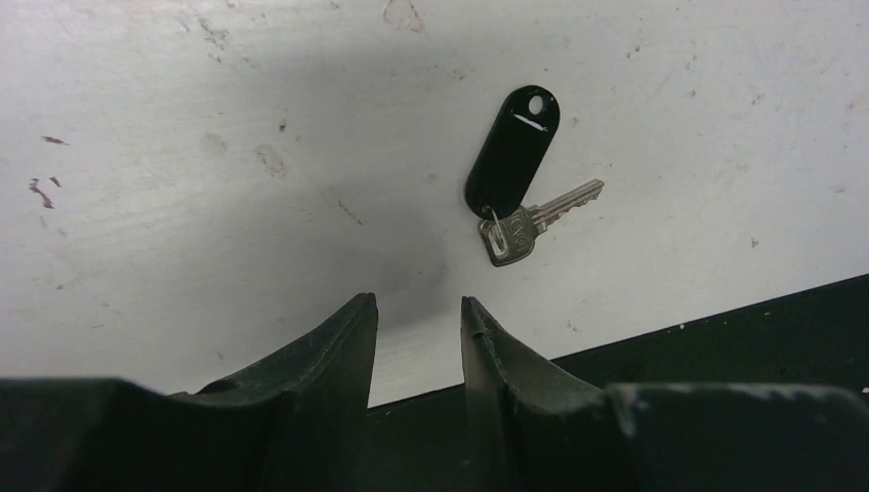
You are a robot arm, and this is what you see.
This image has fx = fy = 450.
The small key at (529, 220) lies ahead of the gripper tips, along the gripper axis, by 0.035 m.
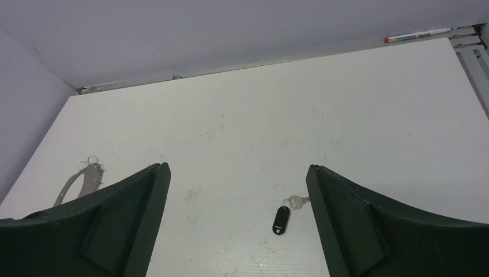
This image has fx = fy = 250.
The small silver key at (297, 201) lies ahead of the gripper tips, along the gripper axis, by 0.110 m.
